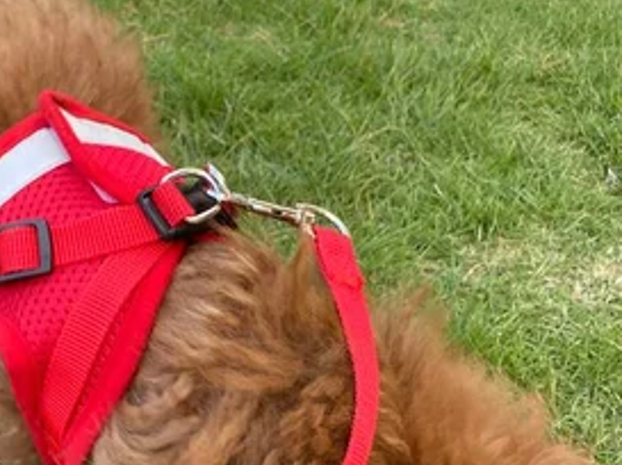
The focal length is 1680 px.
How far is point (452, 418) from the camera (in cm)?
71.3
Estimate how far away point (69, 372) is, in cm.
74.5
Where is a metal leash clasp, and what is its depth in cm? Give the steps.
Pixel: (247, 204)
Opposite edges: (160, 181), (349, 231)
Apparent size = sqrt((349 - 160)^2 + (231 - 181)^2) = 196 px
Actual size ≈ 9.0 cm
Depth = focal length * actual size / apparent size = 1680 * 9.0 / 196 = 77.1 cm
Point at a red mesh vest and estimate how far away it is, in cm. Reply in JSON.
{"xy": [55, 267], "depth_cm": 76.4}
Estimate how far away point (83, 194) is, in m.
0.797
